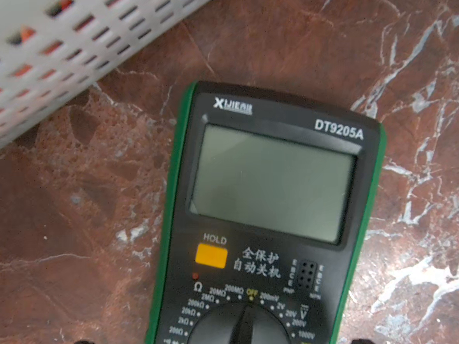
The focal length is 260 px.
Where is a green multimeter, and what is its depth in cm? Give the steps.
Position in the image: (276, 162)
Endpoints: (162, 233), (354, 268)
Size in pixels = √((354 − 162)² + (268 − 233)²) = 195 px
True size ≈ 8.0 cm
Depth = focal length × true size ÷ size in pixels = 260 × 8.0 ÷ 195 = 10.7 cm
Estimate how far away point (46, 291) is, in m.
0.146
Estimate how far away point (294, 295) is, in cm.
10.7
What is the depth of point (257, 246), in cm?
10.6
